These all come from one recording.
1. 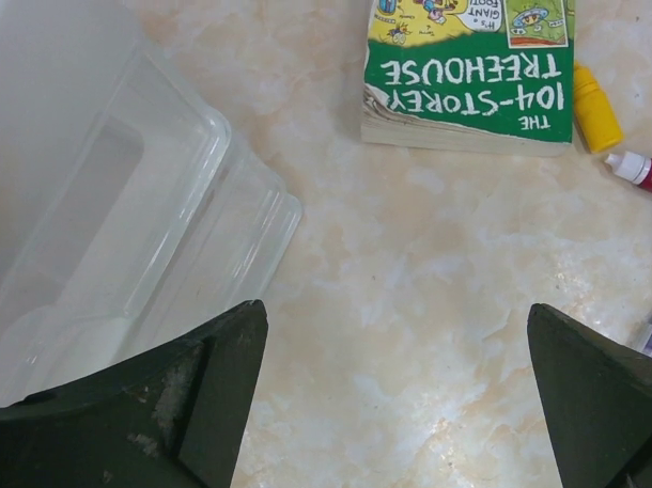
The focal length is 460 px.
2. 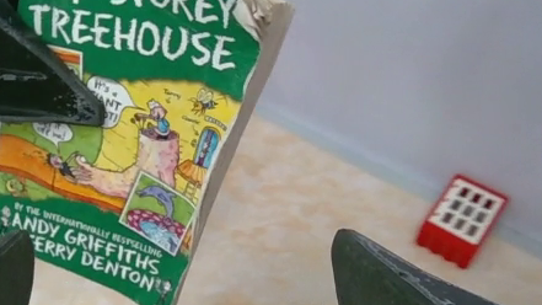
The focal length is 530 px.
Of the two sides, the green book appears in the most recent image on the left.
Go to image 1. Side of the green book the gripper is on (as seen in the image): left
